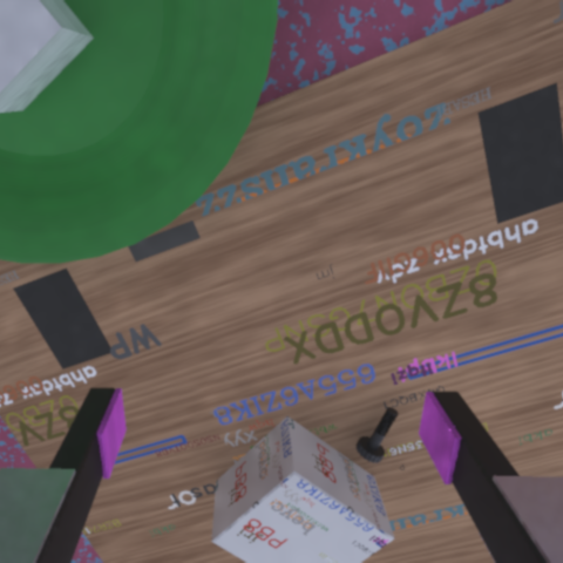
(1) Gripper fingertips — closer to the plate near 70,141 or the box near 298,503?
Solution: the box
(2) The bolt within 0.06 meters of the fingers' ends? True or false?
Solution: false
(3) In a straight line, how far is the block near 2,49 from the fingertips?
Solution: 0.145 meters
